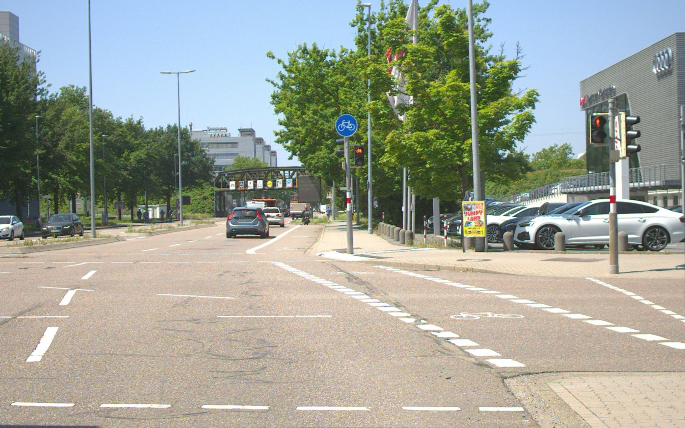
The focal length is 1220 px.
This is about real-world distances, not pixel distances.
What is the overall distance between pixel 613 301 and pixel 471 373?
703cm

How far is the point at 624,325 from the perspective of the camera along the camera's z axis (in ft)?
45.0

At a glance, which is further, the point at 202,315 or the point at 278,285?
the point at 278,285

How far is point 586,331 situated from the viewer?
43.7 ft

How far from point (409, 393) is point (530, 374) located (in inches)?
58.3

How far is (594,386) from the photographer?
371 inches

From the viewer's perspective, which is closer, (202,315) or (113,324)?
(113,324)

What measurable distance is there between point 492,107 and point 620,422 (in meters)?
26.3

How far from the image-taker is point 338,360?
11048 mm

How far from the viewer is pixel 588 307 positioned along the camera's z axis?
15.9 m

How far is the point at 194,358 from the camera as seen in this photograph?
11.4 meters

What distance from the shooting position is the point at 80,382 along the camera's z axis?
9840 mm

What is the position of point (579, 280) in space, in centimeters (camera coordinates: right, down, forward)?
(417, 123, 2126)

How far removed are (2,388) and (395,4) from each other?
57995 millimetres

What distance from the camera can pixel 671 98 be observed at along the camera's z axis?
79223mm

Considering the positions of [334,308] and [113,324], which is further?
[334,308]

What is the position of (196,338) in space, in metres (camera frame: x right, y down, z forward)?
(-1.50, 1.34, 12.77)

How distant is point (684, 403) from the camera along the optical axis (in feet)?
28.9

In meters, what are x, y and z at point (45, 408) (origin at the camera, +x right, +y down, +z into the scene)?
(-2.07, 1.39, 8.59)

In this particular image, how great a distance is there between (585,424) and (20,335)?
7.08 m

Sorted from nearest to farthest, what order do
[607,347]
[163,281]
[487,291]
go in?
[607,347] < [487,291] < [163,281]

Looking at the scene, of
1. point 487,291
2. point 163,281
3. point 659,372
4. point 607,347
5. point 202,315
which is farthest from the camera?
point 163,281

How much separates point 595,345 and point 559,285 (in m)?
8.13
